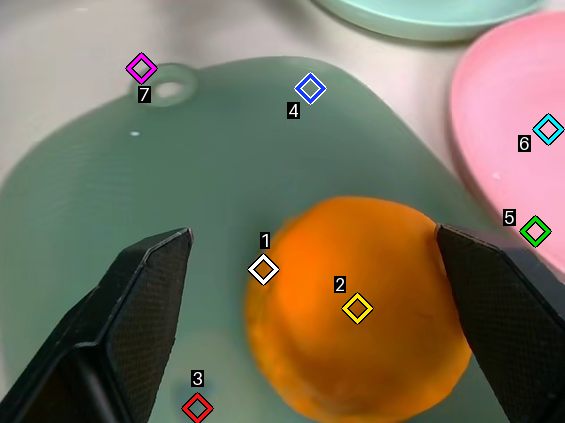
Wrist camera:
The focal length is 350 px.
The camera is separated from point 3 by 13 cm.
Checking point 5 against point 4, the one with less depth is point 5.
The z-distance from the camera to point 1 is 10 cm.
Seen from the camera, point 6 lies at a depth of 20 cm.
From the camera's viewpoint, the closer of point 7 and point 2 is point 2.
